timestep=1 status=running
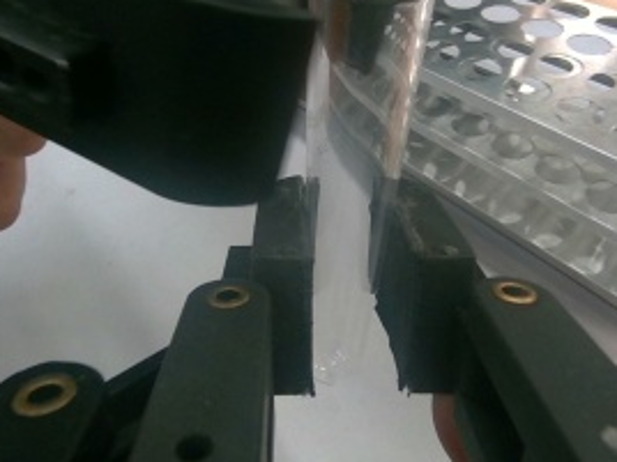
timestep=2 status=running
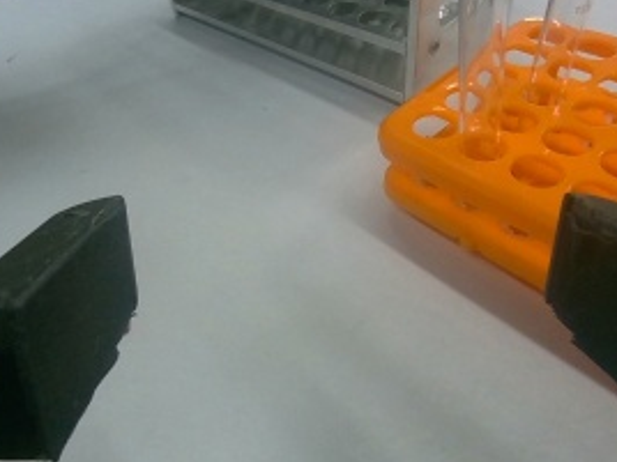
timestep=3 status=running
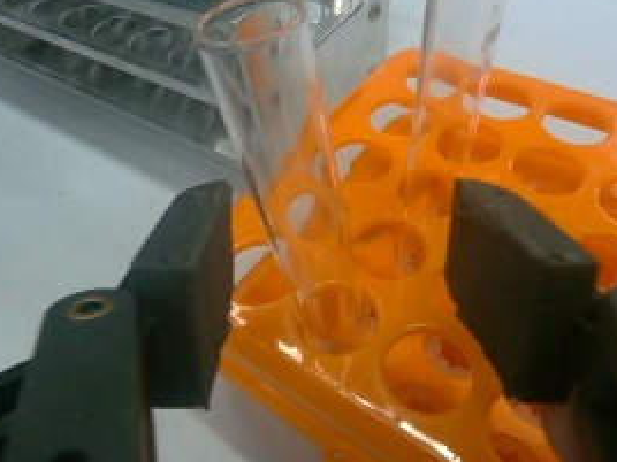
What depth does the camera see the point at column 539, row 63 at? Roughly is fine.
about 246 mm
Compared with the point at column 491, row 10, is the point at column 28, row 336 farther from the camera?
yes
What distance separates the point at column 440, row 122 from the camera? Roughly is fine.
about 120 mm
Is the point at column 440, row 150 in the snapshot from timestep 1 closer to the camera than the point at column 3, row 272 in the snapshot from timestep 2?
no
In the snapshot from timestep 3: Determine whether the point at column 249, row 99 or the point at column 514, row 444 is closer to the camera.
the point at column 249, row 99
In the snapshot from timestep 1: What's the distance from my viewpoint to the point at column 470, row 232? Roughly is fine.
about 253 mm
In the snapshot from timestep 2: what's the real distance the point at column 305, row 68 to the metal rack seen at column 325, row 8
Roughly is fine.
about 49 mm
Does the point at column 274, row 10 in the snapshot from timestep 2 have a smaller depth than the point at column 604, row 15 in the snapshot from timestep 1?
no
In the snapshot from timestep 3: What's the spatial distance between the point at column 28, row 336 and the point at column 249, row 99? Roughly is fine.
about 146 mm
